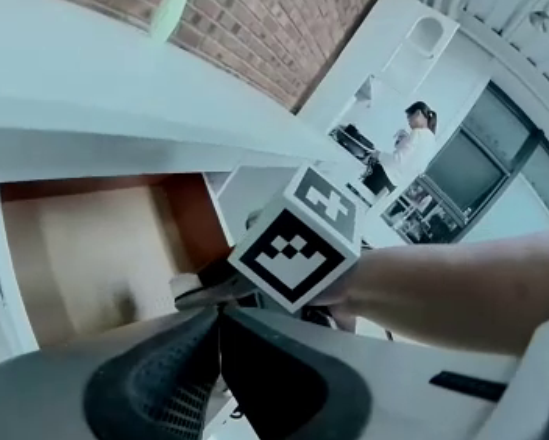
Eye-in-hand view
Pixel (370, 38): more than 100 inches from the lens or not? Yes or no? Answer: No.
What depth does the camera see the drawer seen at (83, 259) at in inches? Answer: Around 9.7 inches.
Pixel (166, 163): less than 5 inches from camera? Yes or no? Answer: No.
Estimate depth: pixel (205, 21). Answer in inches. Answer: Around 25.6 inches.
What's the camera depth reading for pixel (22, 200) in inches? Answer: Around 7.3 inches.
Which has the larger distance to the camera, pixel (46, 303) or pixel (420, 91)? Answer: Pixel (420, 91).
Is pixel (350, 308) less than 3.1 inches from the camera? Yes or no? Answer: No.
